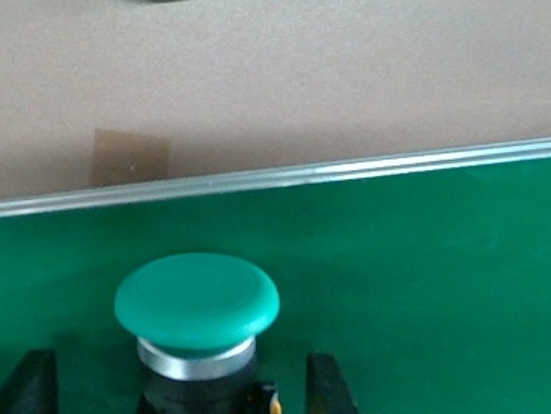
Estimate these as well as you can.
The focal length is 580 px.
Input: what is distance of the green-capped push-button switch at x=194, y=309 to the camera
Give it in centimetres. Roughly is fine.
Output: ~13 cm
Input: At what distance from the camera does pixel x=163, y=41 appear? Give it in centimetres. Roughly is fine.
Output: ~21 cm
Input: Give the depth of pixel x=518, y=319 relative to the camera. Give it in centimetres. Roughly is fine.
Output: ~17 cm
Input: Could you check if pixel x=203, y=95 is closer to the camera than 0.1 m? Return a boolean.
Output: false
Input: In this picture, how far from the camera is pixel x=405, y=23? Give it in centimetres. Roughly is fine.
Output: ~22 cm
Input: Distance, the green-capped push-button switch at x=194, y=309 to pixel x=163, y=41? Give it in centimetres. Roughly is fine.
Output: ~12 cm
